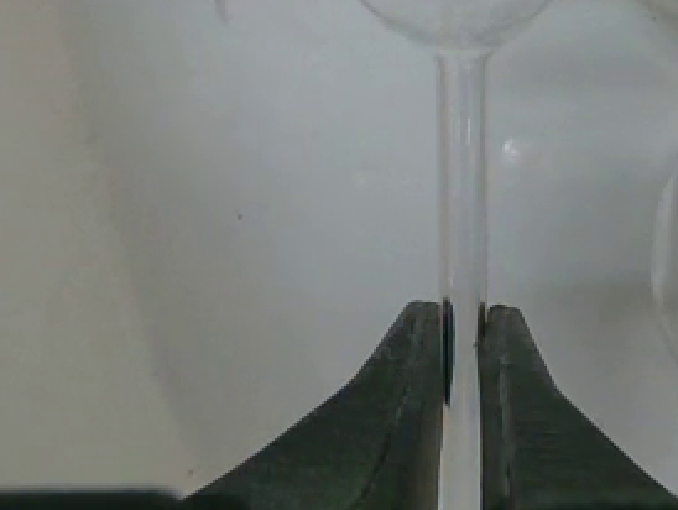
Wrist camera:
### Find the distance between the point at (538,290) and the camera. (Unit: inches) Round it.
9 in.

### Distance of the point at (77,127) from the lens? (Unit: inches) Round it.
9 in.

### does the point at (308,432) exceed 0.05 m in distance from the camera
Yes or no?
Yes.

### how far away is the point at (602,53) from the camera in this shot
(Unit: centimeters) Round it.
21 cm.

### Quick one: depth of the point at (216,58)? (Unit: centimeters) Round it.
22 cm.

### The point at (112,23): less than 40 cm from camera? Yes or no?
Yes.

